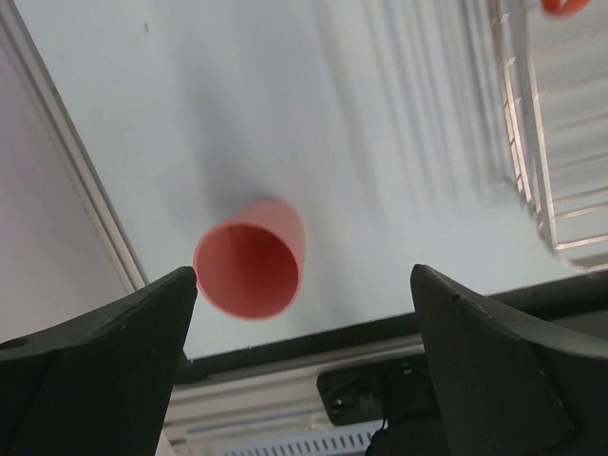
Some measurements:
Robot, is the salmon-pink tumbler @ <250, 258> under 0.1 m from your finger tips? no
